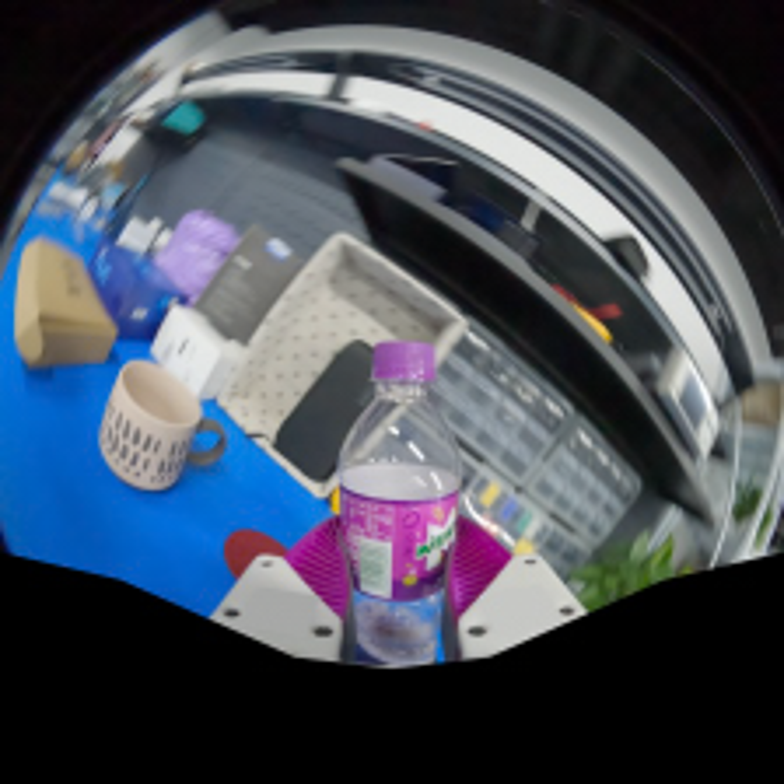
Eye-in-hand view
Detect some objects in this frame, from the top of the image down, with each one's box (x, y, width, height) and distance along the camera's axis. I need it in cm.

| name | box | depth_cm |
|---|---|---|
| purple plastic bag | [154, 210, 88, 94] | 46.7 |
| dark gray box | [196, 228, 108, 115] | 47.7 |
| fabric storage basket | [217, 234, 252, 263] | 50.9 |
| white box | [150, 304, 95, 95] | 39.5 |
| beige mug | [98, 360, 130, 130] | 17.9 |
| red round object | [224, 528, 63, 50] | 24.4 |

